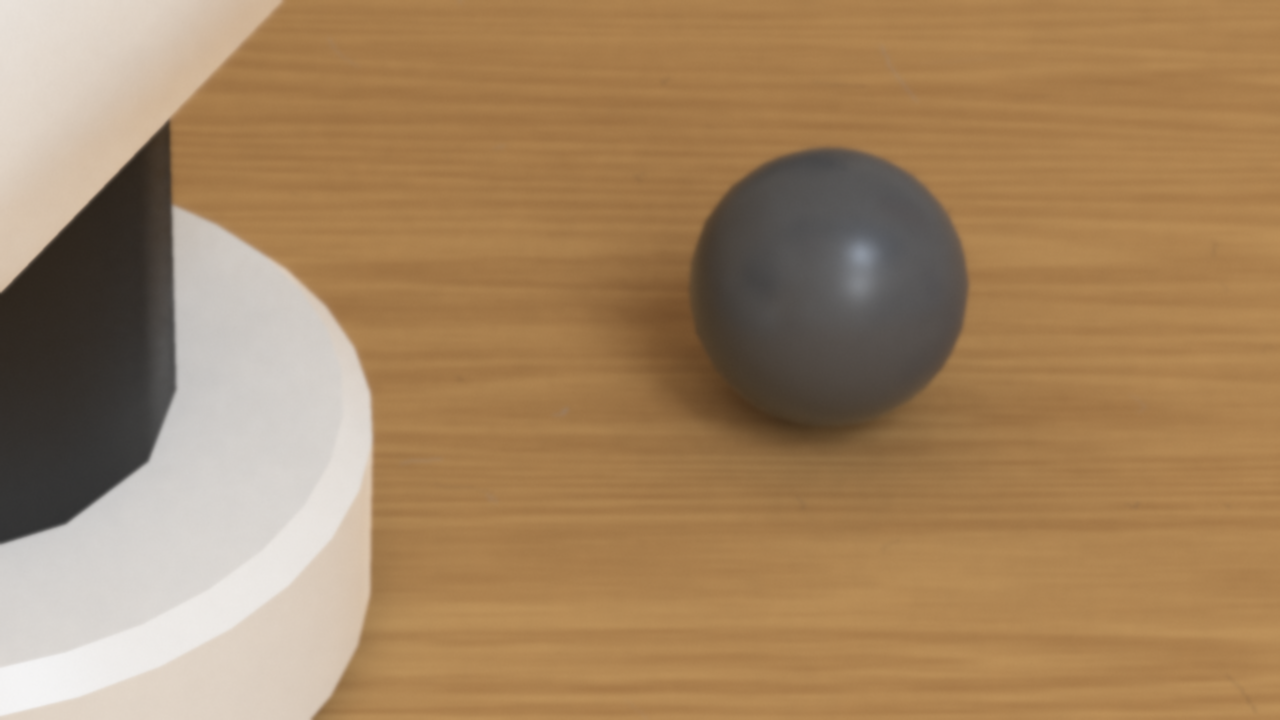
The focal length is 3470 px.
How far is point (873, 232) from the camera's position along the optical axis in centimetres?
51.3

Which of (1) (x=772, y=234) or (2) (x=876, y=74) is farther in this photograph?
(2) (x=876, y=74)

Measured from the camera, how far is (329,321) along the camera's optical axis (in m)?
0.496

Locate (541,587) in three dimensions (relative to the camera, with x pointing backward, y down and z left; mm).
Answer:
(-501, 33, 14)

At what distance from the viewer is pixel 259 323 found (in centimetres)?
49.1

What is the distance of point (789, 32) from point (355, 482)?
0.202 m

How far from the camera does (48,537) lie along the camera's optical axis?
0.448m

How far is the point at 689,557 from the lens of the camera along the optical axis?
50.9 centimetres

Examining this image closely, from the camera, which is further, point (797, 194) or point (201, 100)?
point (201, 100)

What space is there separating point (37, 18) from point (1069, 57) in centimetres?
30.0

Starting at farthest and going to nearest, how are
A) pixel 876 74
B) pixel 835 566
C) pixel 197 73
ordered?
pixel 876 74
pixel 835 566
pixel 197 73

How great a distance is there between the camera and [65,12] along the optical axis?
38.3 cm

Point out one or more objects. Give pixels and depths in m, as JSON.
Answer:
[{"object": "ball", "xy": [828, 286], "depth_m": 0.510}]

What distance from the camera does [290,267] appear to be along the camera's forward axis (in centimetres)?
56.7

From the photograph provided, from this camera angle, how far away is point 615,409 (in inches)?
21.23

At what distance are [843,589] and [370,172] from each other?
0.437 feet

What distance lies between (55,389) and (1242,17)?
0.296 m

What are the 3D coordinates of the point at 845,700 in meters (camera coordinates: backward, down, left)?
(-0.484, 0.048, -0.029)
